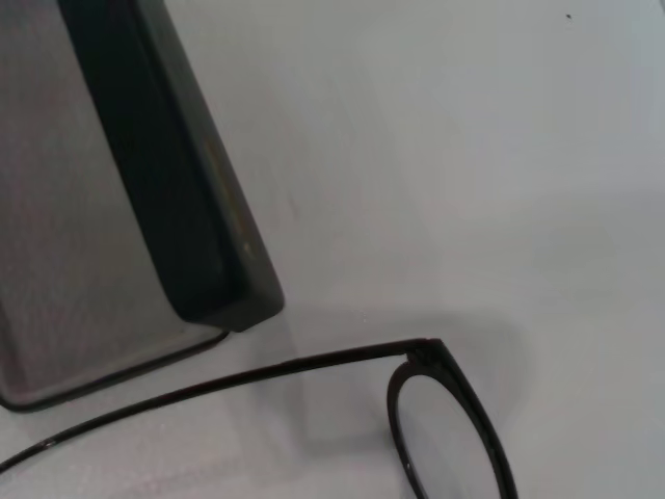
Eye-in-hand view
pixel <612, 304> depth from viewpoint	271 millimetres
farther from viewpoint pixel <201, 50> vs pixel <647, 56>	Pixel <647, 56>
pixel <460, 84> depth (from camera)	272 millimetres
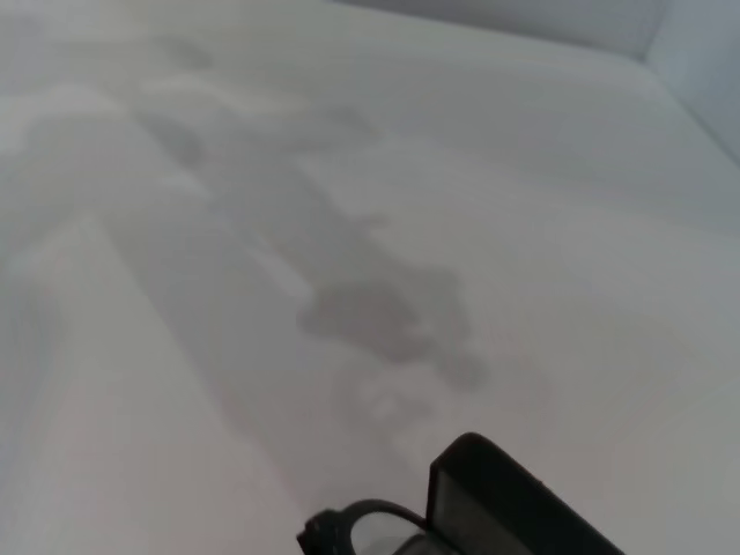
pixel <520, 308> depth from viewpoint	374 millimetres
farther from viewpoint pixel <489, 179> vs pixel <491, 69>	Pixel <491, 69>
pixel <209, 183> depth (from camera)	389 millimetres
